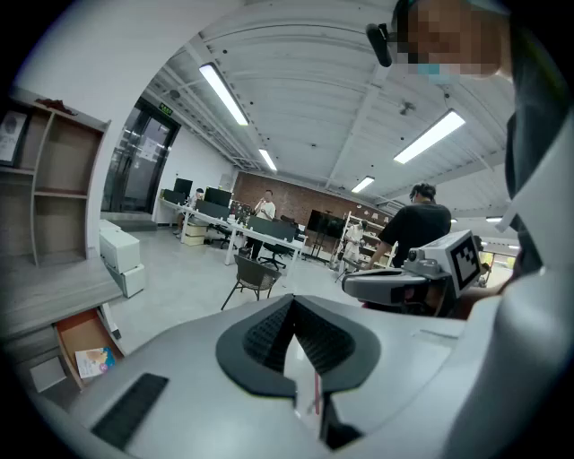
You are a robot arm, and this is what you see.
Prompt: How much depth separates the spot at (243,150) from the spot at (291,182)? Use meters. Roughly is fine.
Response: approximately 0.9 m

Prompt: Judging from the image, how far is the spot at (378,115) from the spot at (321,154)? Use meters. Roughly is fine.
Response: approximately 1.7 m

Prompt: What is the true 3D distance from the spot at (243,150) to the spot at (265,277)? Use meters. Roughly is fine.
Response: approximately 3.9 m

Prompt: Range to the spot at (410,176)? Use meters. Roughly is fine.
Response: approximately 2.5 m

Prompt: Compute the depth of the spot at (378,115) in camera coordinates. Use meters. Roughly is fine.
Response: approximately 1.4 m

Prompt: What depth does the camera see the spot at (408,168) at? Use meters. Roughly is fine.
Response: approximately 2.3 m

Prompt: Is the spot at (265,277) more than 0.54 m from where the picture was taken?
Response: yes

